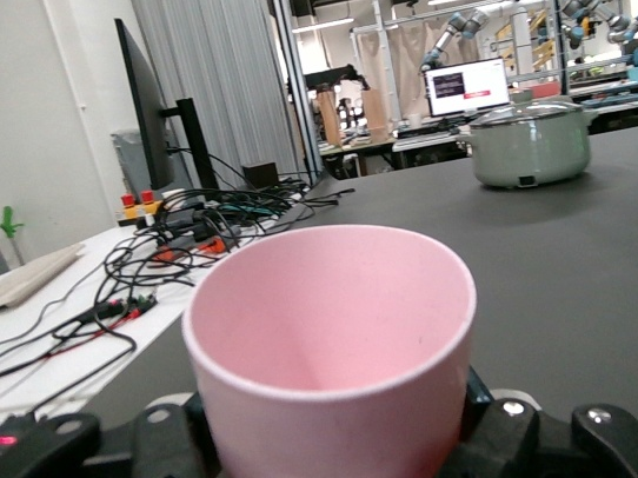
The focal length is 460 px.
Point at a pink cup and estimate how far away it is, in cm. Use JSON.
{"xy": [331, 346], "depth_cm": 14.3}
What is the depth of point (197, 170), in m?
1.144
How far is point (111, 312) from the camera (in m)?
0.660
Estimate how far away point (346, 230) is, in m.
0.137
